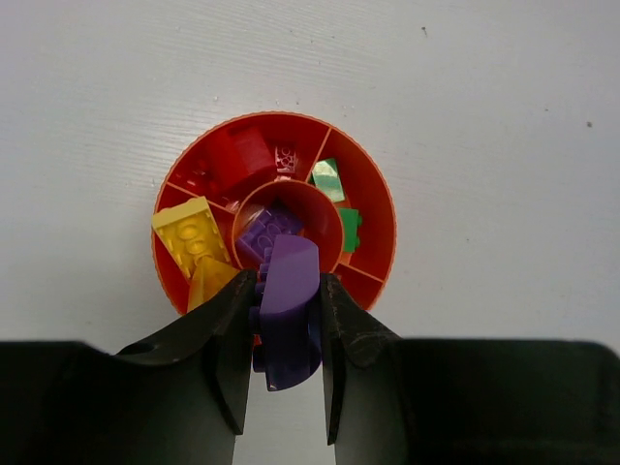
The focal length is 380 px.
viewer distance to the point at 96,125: 29cm.
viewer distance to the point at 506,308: 38cm.
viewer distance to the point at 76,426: 4cm.
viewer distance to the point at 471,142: 36cm.
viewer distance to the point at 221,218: 23cm.
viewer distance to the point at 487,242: 37cm.
